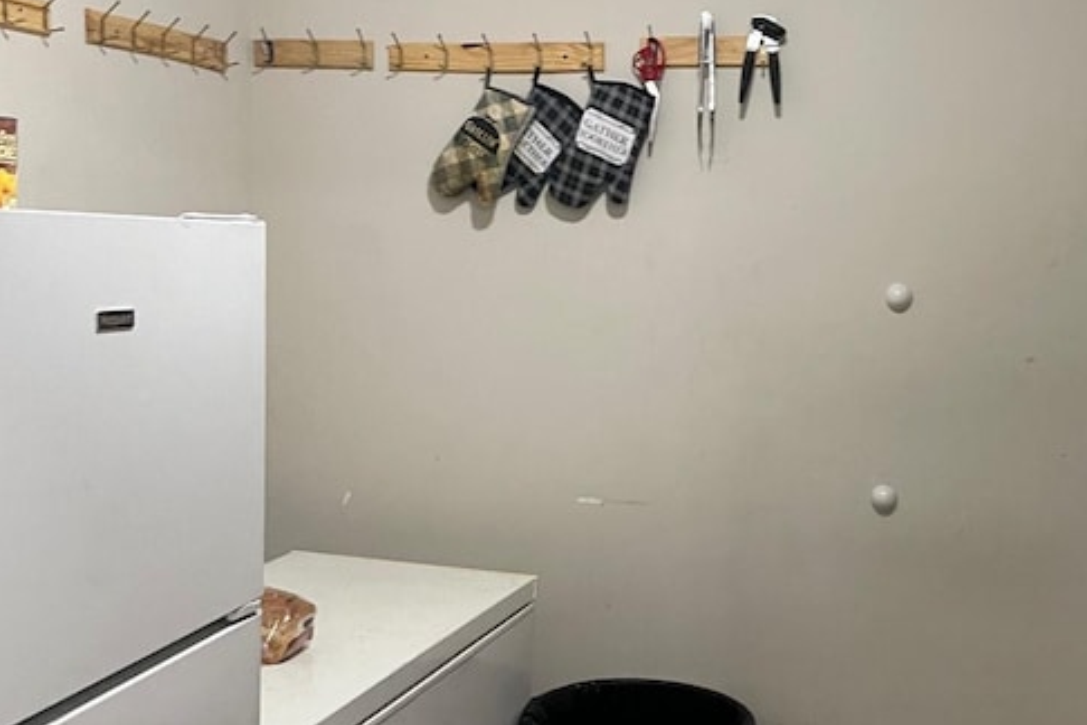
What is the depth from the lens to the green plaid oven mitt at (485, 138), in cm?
296.1
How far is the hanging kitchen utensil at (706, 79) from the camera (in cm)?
287.3
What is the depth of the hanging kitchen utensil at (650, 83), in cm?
288.3
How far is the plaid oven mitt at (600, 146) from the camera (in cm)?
290.8
